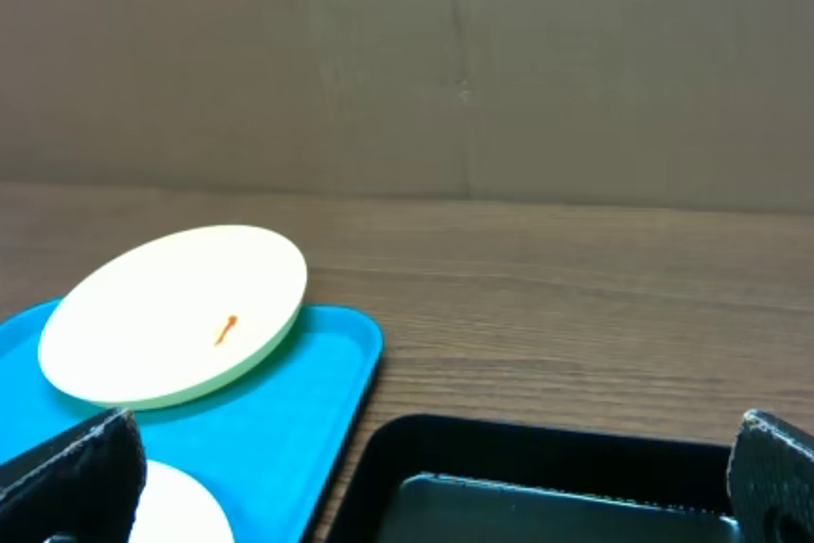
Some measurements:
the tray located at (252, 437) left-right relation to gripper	left
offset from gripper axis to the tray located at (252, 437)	10.7 cm left, 19.4 cm down
